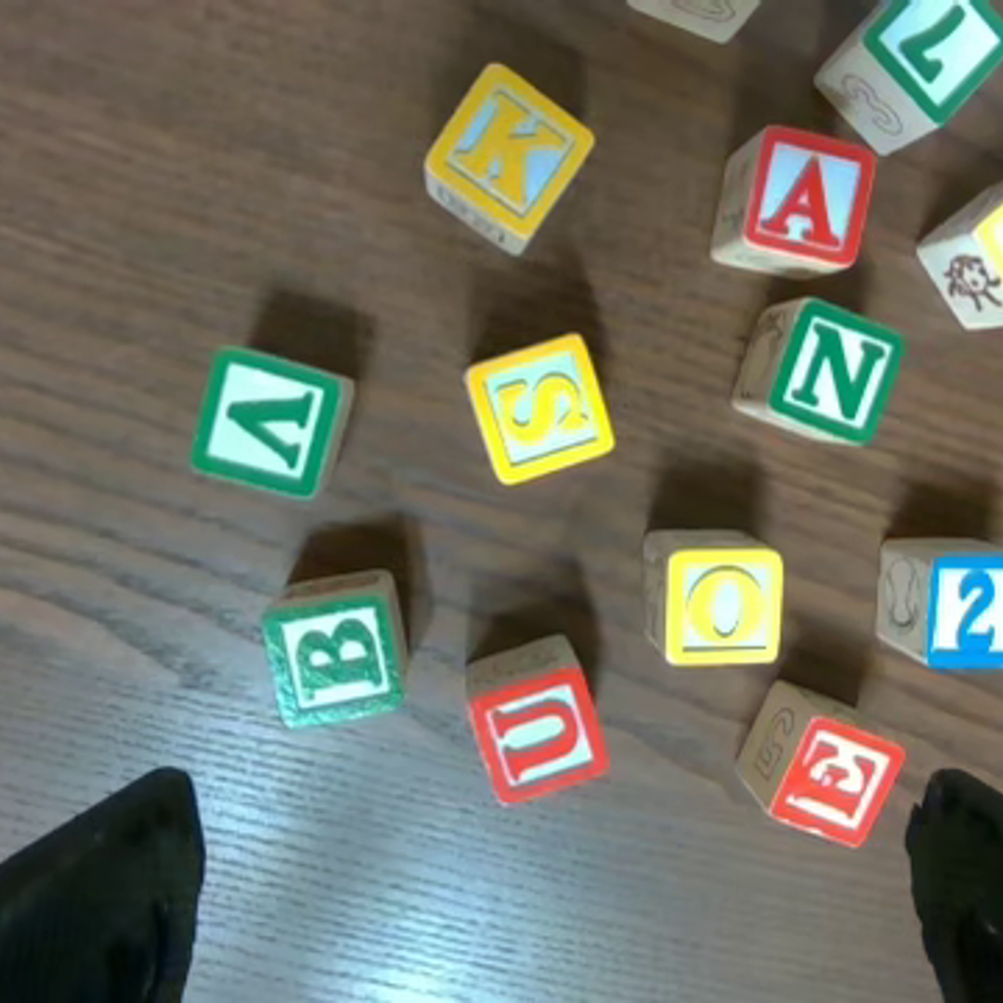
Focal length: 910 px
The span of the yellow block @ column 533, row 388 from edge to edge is 30 mm.
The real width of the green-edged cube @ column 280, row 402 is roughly 32 mm.
